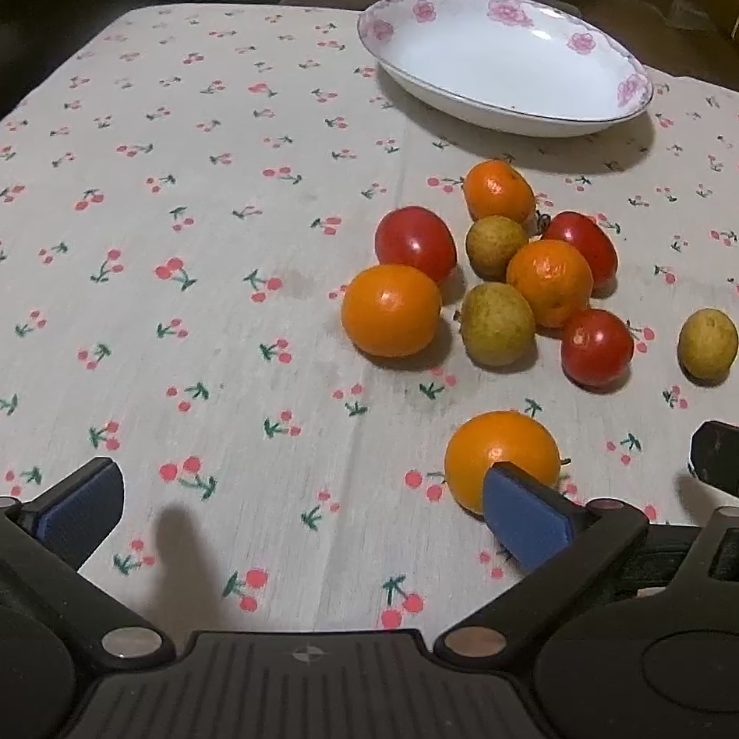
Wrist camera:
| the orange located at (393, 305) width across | 3.4 cm. |
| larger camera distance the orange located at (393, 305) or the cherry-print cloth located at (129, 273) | The cherry-print cloth. |
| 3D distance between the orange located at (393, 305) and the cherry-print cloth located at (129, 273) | 11.3 cm. |
